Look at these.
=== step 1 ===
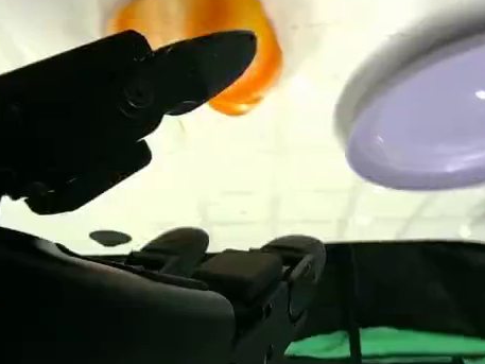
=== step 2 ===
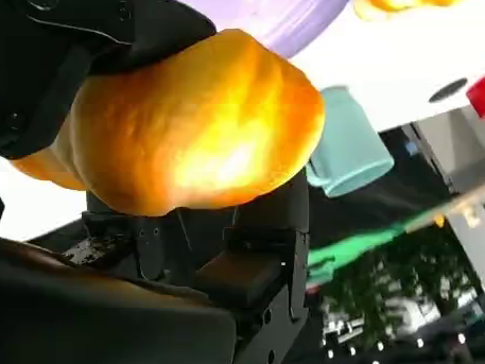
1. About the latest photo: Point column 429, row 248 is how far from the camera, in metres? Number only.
4.07
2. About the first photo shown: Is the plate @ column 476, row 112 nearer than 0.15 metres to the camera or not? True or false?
False.
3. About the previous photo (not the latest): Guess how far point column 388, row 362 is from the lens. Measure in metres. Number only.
1.14
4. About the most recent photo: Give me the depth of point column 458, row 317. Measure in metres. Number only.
4.25
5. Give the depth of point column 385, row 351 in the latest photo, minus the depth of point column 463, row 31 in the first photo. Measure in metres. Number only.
4.33
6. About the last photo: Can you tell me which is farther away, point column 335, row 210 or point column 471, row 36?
point column 335, row 210
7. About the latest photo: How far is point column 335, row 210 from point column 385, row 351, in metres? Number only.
4.32
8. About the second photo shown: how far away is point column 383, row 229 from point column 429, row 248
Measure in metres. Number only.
3.46
